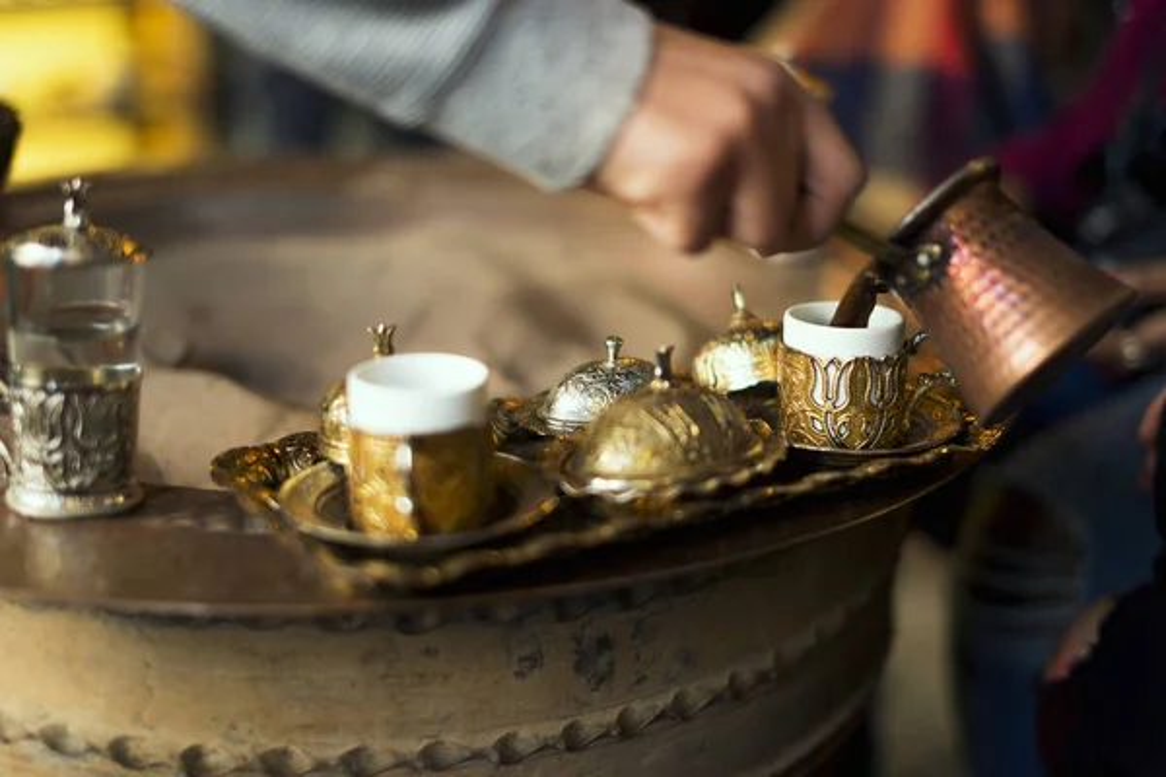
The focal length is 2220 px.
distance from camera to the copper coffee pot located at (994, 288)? Estimated at 88.4 centimeters.
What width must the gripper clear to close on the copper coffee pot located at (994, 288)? My estimate is 8.7 centimeters.
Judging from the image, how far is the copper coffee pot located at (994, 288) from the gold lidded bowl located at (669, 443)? Straight line: 14.9 centimeters.
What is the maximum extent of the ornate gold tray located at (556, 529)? Looks like 29.2 centimeters.
